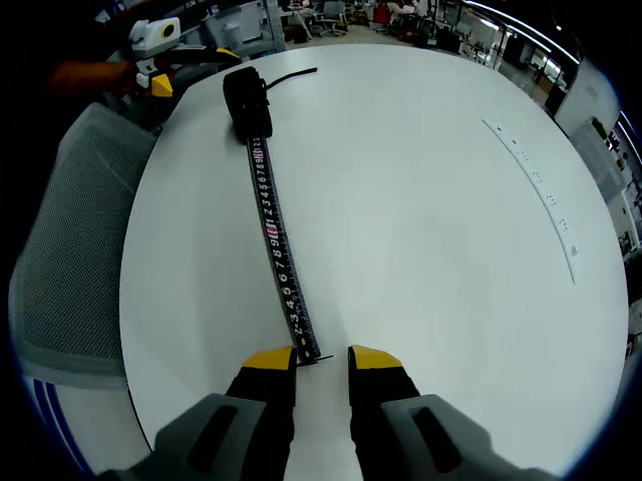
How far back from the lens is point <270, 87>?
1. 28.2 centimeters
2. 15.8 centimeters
1
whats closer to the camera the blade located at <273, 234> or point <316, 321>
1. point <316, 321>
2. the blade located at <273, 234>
1
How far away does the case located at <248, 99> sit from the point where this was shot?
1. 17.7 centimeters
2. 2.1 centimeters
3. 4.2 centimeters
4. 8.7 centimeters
1
